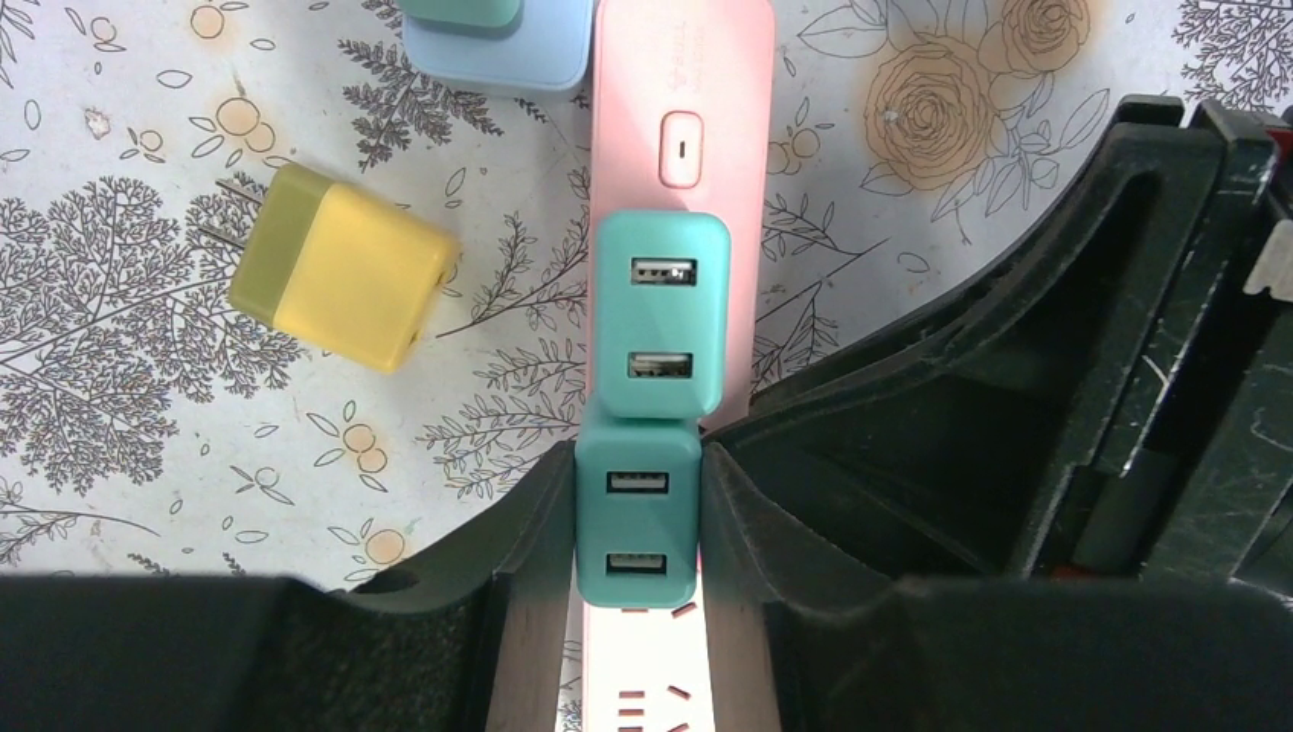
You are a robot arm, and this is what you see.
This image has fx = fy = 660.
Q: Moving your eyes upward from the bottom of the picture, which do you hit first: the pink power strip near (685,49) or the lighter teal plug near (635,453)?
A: The lighter teal plug
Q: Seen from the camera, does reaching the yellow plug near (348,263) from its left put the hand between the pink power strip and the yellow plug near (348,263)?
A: No
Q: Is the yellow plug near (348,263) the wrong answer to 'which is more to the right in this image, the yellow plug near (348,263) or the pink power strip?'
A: Yes
